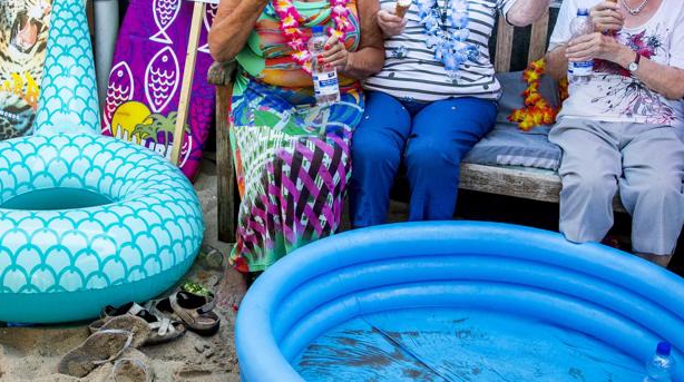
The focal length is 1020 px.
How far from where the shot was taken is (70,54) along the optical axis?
4.08 meters

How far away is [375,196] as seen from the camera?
365cm

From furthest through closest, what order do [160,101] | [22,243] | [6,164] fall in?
[160,101] → [6,164] → [22,243]

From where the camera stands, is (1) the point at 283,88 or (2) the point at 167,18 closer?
(1) the point at 283,88

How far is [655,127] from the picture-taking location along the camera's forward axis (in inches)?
143

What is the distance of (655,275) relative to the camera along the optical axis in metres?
3.30

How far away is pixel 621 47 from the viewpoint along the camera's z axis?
11.4 feet

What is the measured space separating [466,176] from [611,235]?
71 centimetres

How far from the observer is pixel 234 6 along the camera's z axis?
3.62 m

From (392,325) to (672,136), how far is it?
1.14m

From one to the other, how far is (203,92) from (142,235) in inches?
57.9

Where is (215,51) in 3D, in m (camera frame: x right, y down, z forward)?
(-0.46, -0.51, 3.69)

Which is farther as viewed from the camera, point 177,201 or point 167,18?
point 167,18

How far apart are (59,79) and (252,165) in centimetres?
101

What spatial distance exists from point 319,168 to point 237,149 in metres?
0.39

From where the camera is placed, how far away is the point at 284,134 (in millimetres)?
3587

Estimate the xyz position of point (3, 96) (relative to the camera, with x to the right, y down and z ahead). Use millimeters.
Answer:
(-1726, -480, 5077)

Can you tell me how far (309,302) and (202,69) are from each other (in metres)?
1.85

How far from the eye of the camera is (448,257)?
11.6 feet

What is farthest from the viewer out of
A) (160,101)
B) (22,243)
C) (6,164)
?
(160,101)

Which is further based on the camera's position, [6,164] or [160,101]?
[160,101]

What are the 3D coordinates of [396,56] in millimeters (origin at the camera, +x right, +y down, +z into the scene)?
(203, -512, 3895)

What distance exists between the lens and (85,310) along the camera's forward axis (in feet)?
11.2
